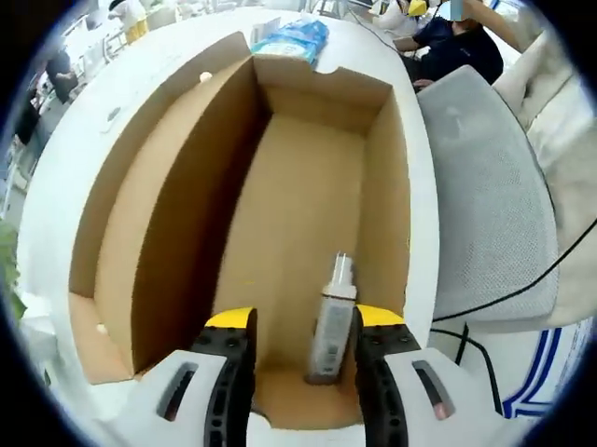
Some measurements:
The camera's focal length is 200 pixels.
More than 20 cm between the camera and the point at <223, 318>? Write 1 for yes and 0 for no. 0
More than 20 cm between the camera and the point at <285, 344>? Write 1 for yes and 0 for no. 0
More than 4 cm between the camera and the point at <243, 317>? Write 1 for yes and 0 for no. 1
